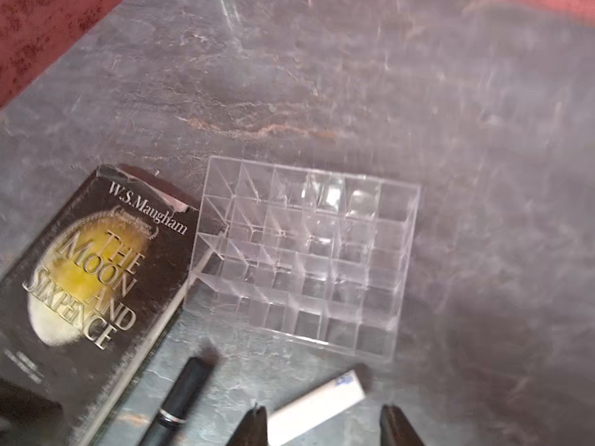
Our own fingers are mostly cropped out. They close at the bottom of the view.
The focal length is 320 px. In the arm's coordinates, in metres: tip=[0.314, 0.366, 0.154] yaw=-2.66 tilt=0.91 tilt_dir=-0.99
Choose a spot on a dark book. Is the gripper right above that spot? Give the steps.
Dark book: at (72, 318)
Where the gripper would land: (343, 416)
Error right in the picture ≈ -0.206 m
Error up in the picture ≈ 0.060 m
Picture right, in the arm's axes = (cos(yaw), sin(yaw)) = (cos(-2.66), sin(-2.66)) = (-0.886, -0.463)
Picture up, in the arm's axes = (-sin(yaw), cos(yaw)) = (0.463, -0.886)
Move = error right × picture right + error up × picture up = -0.206 × (-0.886, -0.463) + 0.060 × (0.463, -0.886) = (0.210, 0.042) m
Goal = tip + move = (0.314, 0.366) + (0.210, 0.042) = (0.524, 0.408) m
Length of the move = √(0.210² + 0.042²) = 0.214 m
Lined up (within 0.02 m)? 0.214 ≥ 0.02, so no
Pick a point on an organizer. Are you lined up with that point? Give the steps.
Organizer: at (303, 241)
Where the gripper would land: (343, 416)
Error right in the picture ≈ -0.030 m
Error up in the picture ≈ 0.123 m
Picture right, in the arm's axes = (cos(yaw), sin(yaw)) = (cos(-2.66), sin(-2.66)) = (-0.886, -0.463)
Picture up, in the arm's axes = (-sin(yaw), cos(yaw)) = (0.463, -0.886)
Move = error right × picture right + error up × picture up = -0.030 × (-0.886, -0.463) + 0.123 × (0.463, -0.886) = (0.084, -0.095) m
Goal = tip + move = (0.314, 0.366) + (0.084, -0.095) = (0.398, 0.271) m
Length of the move = √(0.084² + (-0.095)²) = 0.127 m
Lined up (within 0.02 m)? 0.127 ≥ 0.02, so no
